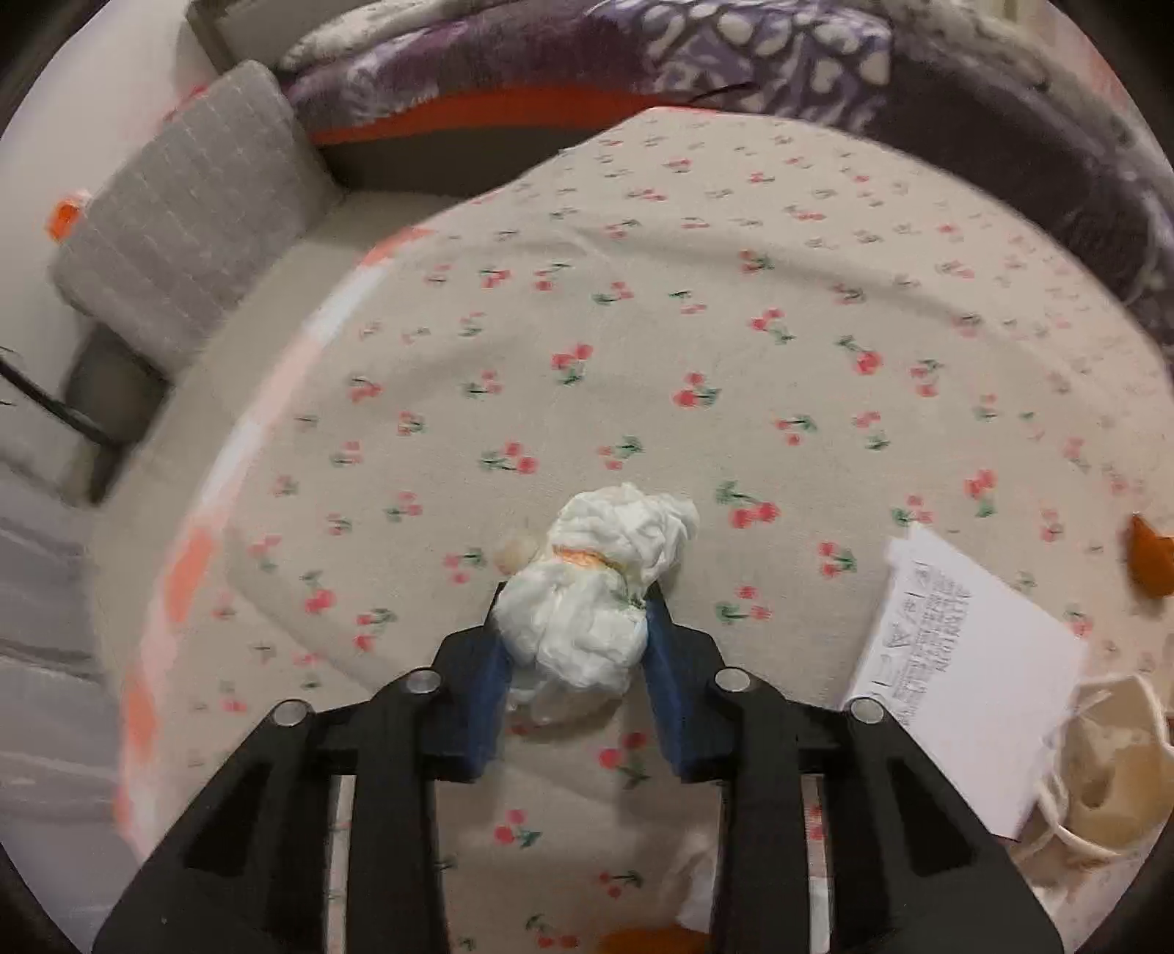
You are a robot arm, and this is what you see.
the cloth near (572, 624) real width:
32 millimetres.
